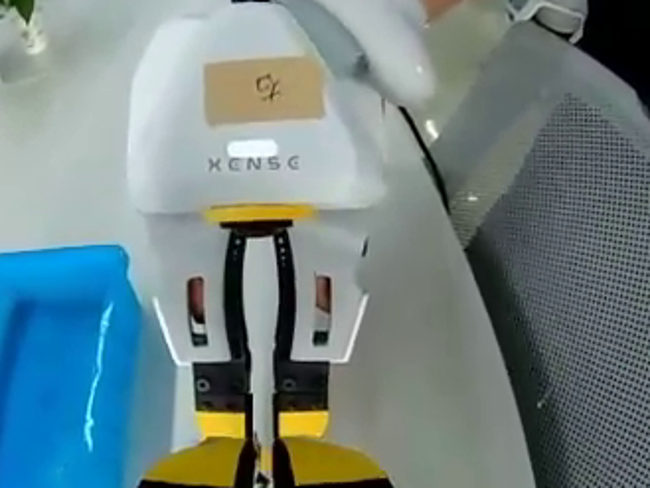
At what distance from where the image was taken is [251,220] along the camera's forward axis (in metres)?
0.096

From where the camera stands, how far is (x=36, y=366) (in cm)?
21.8

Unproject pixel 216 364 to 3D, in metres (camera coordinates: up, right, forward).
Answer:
(-0.047, -0.041, 0.153)

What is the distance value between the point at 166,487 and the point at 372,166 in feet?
0.272

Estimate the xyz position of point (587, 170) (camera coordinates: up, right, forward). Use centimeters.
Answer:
(4.8, 17.8, 23.6)

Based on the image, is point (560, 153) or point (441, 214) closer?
point (560, 153)

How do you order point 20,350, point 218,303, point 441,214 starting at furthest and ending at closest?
point 441,214 → point 20,350 → point 218,303

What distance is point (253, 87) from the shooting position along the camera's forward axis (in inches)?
3.23

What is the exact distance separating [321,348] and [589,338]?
7.22 inches

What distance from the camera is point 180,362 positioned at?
5.95 inches

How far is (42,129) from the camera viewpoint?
399 mm

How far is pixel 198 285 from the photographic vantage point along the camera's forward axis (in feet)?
0.491

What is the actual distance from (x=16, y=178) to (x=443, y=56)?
2.385 meters

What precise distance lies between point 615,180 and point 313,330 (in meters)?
0.214

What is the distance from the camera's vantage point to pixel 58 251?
220mm

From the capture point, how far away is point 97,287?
238 millimetres

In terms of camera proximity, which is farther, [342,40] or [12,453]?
[12,453]

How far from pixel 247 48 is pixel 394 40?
0.106 ft

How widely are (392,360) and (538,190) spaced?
161 mm

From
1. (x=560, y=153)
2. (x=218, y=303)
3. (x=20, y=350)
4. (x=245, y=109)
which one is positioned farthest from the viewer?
(x=560, y=153)

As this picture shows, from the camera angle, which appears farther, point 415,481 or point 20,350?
point 20,350

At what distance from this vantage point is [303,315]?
15.5cm

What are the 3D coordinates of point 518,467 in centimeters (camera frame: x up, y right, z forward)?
(-12.8, 11.9, 20.1)
